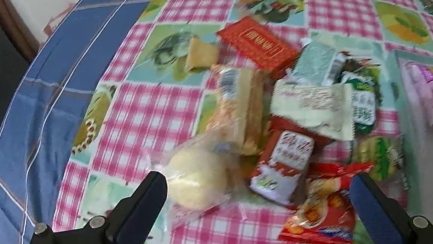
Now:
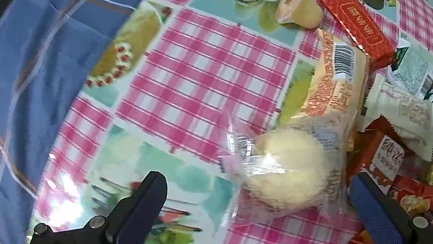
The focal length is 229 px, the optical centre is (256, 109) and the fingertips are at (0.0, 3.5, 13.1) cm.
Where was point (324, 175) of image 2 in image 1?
[209, 176]
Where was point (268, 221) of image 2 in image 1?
[198, 223]
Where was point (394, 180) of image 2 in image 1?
[306, 169]
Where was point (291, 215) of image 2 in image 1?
[216, 217]
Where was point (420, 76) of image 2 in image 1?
[324, 65]
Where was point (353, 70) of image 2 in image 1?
[236, 87]
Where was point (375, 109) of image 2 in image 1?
[277, 111]
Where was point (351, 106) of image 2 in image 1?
[237, 117]
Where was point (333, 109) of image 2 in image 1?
[221, 124]
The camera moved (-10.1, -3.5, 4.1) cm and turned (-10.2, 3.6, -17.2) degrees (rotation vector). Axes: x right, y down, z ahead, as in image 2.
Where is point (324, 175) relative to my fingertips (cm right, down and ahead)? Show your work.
In image 1: (209, 176)
Lens distortion: small
With the camera's turn undone = (209, 176) rotated by (10.2, -3.6, 17.2) degrees = (184, 116)
Shift in x = 184 - 324 = -140 px
Pixels from centre = 184 - 256 = -72 px
Depth = (focal length × move right - pixels from centre × move ahead) / shift = (229 × (-10.1) - (-72) × 4.1) / (-140) = (-2312.9 - (-295.2)) / (-140) = -2017.7 / (-140) = 14.4 cm
Right of the camera ≈ 4.5 cm
Down from the camera ≈ 4.4 cm
From the fingertips = (right, down, depth) - fingertips = (4.5, 4.4, 14.4) - (0.0, 3.5, 13.1) = (4.5, 0.9, 1.3) cm
If I closed now, would that point be between the fingertips? maybe
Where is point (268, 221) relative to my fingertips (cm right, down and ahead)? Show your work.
In image 1: (198, 223)
Lens distortion: too large to triangulate
Depth ≈ 16.2 cm
Right of the camera ≈ 0.9 cm
Down from the camera ≈ 8.6 cm
From the fingertips = (right, down, depth) - fingertips = (0.9, 8.6, 16.2) - (0.0, 3.5, 13.1) = (0.9, 5.1, 3.1) cm
If I closed now, would that point be between the fingertips? no
